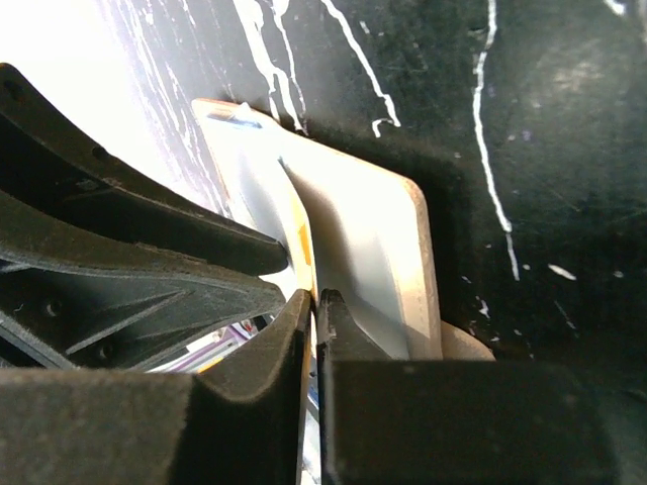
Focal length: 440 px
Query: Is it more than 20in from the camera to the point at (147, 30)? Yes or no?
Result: No.
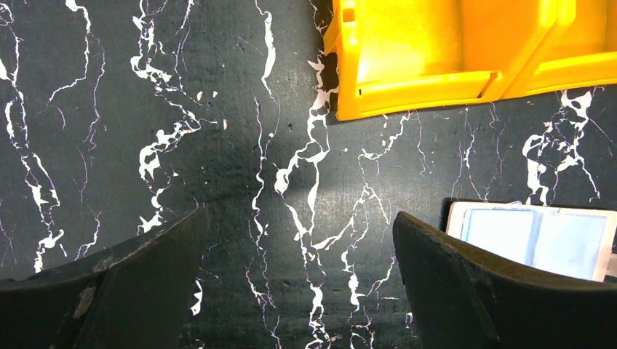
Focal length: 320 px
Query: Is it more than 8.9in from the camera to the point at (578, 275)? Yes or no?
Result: Yes.
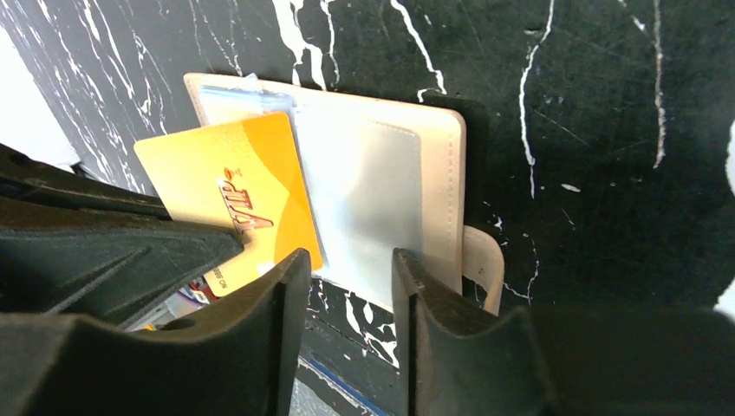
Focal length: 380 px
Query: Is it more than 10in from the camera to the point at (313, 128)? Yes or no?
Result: No.
